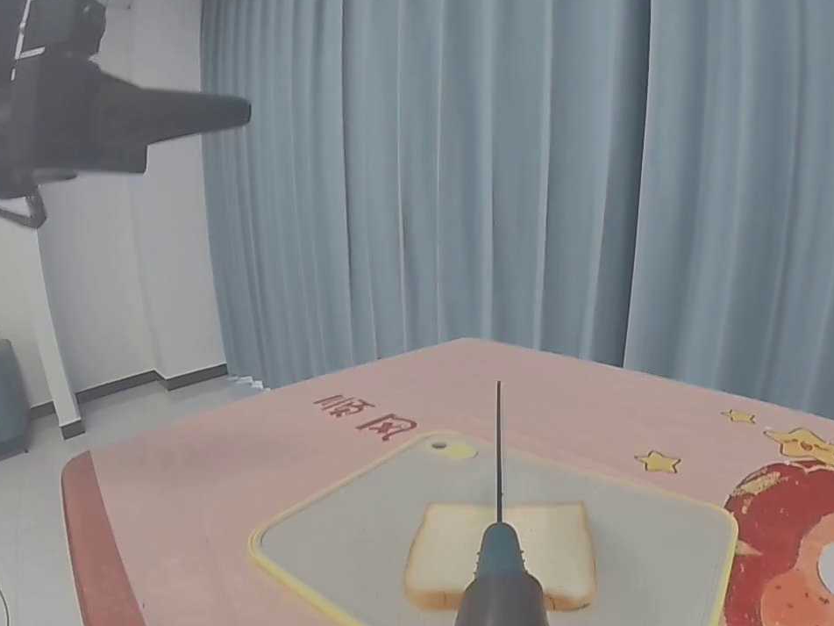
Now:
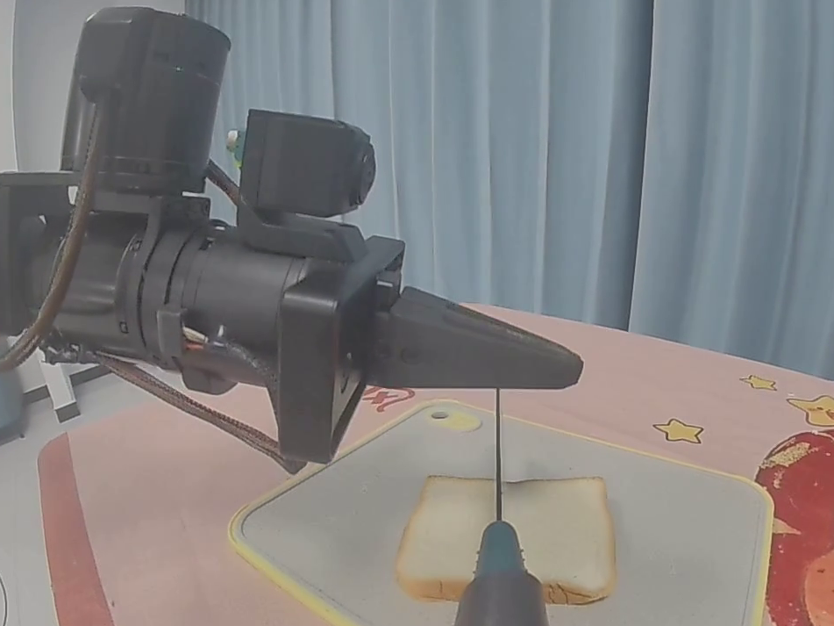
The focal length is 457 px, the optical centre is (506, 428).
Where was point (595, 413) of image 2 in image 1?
[581, 445]
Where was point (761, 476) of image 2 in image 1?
[730, 503]
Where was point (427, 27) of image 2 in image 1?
[434, 66]
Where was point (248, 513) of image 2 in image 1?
[266, 528]
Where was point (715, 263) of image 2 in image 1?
[706, 299]
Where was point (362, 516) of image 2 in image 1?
[369, 534]
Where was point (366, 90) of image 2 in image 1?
[374, 125]
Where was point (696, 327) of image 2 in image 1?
[688, 361]
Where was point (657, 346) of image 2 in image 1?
[645, 382]
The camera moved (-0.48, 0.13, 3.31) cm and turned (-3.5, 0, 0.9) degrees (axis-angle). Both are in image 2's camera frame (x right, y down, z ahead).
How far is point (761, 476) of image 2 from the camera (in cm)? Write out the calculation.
Same point in image 1: (730, 503)
Lens distortion: too large to triangulate
Estimated depth ≈ 27.1 cm
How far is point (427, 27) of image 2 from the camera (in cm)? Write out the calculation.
Same point in image 1: (434, 66)
Lens distortion: too large to triangulate
Estimated depth ≈ 105.5 cm
